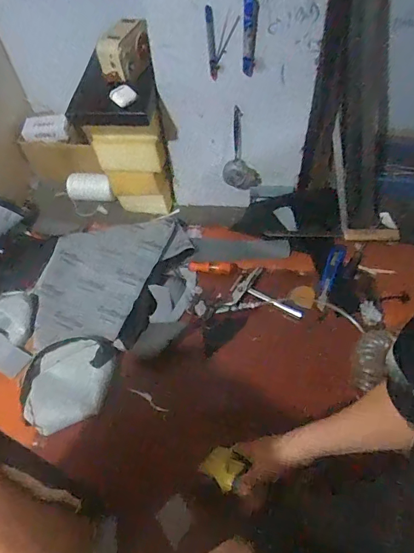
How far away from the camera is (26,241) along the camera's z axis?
1019 mm

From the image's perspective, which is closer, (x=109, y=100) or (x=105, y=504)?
(x=105, y=504)

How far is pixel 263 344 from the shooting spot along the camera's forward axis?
0.888 m

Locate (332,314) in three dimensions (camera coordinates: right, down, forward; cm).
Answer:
(27.5, 8.4, 90.4)

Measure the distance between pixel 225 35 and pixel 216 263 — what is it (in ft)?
1.558

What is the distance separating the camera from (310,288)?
3.164ft

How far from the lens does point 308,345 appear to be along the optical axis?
884 mm

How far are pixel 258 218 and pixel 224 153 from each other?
220 mm

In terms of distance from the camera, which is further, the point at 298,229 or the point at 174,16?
the point at 298,229

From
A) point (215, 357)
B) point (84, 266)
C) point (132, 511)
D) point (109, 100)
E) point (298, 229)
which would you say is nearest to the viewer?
point (132, 511)

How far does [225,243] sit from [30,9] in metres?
0.712

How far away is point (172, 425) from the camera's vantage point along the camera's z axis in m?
0.804

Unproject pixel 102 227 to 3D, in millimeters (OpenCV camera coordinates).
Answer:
(-276, -128, 1088)

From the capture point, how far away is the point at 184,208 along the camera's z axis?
1123 millimetres

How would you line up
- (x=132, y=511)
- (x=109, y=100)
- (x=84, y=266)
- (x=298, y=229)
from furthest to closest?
(x=298, y=229) > (x=84, y=266) > (x=109, y=100) > (x=132, y=511)

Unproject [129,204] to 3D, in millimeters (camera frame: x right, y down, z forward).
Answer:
(-206, -191, 1091)

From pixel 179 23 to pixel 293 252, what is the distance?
566mm

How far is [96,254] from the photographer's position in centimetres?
98.9

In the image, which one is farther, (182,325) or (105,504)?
(182,325)

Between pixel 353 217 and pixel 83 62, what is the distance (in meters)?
0.824

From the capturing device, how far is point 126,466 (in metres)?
0.745

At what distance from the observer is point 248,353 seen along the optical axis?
2.895 feet

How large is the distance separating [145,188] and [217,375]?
0.492 meters
